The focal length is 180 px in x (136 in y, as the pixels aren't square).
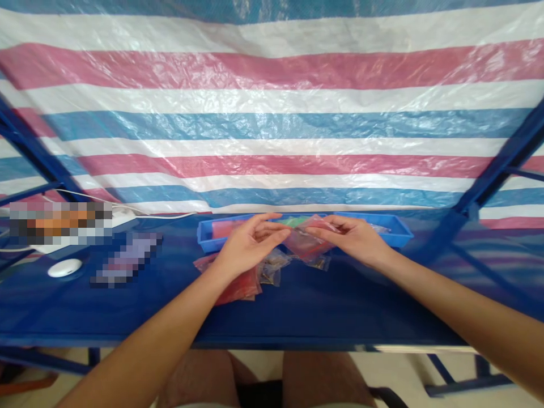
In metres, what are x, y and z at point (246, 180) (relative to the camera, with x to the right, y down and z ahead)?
(-0.079, -0.091, 0.553)

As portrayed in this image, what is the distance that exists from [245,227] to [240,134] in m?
0.332

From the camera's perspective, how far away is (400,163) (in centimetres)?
53.8

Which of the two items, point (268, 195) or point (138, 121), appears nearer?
point (138, 121)

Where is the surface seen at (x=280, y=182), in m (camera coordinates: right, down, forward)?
(0.024, -0.085, 0.562)

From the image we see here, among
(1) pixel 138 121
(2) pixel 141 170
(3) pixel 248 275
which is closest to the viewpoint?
(3) pixel 248 275

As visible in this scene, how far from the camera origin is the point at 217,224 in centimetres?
45.3

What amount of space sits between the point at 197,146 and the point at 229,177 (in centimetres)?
13.9

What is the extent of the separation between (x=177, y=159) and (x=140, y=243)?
0.287 metres

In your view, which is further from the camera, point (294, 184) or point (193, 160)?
point (294, 184)

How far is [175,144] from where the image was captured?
1.518 ft

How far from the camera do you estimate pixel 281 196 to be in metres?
0.588

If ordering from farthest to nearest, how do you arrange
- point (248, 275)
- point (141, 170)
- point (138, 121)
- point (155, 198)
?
1. point (155, 198)
2. point (141, 170)
3. point (138, 121)
4. point (248, 275)

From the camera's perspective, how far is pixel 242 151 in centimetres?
50.5

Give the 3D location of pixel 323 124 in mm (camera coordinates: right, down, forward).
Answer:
(130, -270, 485)

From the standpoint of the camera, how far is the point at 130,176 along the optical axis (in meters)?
0.548

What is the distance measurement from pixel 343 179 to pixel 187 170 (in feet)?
1.498

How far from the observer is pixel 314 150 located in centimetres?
51.5

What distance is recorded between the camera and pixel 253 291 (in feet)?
0.984

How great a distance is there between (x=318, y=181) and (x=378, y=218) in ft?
0.693

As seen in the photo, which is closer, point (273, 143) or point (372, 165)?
point (273, 143)

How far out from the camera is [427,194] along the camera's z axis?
58.4cm

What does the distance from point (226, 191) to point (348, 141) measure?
39.4 centimetres
